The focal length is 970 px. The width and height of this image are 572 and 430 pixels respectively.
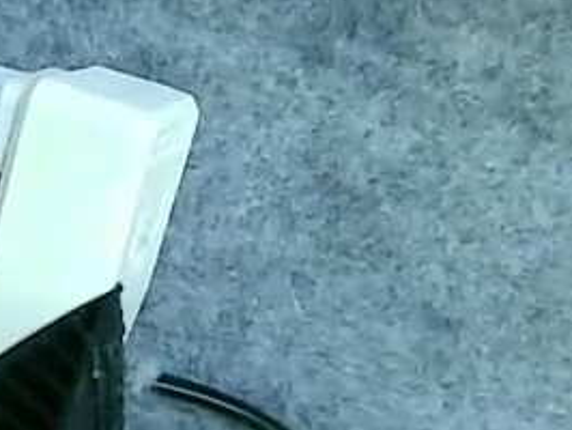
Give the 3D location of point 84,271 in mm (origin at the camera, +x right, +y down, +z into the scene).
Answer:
(-28, 8, 135)

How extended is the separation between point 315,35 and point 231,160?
0.024 metres

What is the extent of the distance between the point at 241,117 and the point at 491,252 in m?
0.047

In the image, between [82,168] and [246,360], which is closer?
[82,168]

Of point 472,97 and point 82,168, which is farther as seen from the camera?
point 472,97

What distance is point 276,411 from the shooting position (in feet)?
0.563

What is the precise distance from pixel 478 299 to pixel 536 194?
0.065ft

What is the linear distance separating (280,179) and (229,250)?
1.5 centimetres

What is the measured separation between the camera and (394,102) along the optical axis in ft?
0.519

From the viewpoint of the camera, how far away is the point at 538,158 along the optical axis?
0.161m

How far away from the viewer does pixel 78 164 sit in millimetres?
131

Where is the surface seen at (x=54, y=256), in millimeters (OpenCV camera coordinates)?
(-32, 6, 134)

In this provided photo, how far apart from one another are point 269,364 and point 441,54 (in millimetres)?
59

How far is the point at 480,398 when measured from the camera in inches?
6.74

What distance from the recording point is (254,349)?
0.169 meters

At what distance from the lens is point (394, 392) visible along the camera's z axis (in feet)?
0.561

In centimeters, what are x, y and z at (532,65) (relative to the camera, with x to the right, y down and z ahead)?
(3.8, -2.3, 15.7)

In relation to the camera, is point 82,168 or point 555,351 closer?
point 82,168

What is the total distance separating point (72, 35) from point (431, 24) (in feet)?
0.187

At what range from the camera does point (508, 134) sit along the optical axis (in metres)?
0.160

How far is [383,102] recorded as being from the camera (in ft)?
0.519
